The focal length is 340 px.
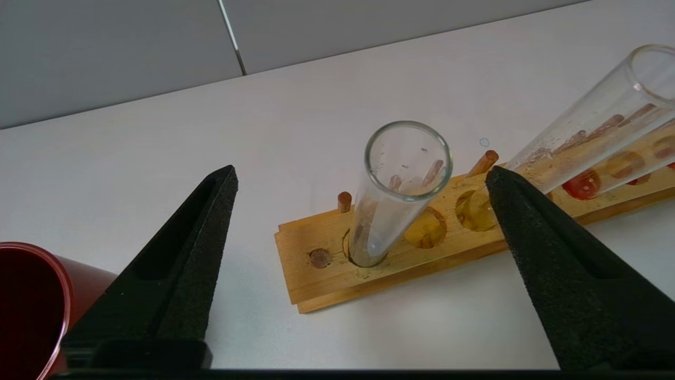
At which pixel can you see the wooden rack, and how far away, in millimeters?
(316, 280), 164 millimeters

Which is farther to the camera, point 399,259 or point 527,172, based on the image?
point 399,259

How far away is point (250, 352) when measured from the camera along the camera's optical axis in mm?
228

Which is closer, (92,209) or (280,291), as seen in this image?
(280,291)

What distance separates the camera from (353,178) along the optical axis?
0.926 ft

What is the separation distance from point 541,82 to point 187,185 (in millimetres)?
338

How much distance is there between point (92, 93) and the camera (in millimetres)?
294

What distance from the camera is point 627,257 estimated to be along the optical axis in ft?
0.836

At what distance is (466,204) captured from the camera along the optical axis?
0.175 m

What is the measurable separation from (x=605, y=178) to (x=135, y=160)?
0.329 meters

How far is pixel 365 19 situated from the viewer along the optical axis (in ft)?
1.015

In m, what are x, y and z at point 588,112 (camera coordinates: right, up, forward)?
(0.071, 0.021, 0.094)

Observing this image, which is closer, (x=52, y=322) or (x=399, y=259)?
(x=399, y=259)

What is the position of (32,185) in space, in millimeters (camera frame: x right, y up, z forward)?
(-250, 2, 279)

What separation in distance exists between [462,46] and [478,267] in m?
0.223

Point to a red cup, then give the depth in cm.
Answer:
(26, 306), 20.0 cm

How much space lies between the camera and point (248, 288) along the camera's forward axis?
0.246 meters

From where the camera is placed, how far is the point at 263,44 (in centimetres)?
30.0

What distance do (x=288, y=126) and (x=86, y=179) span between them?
174mm
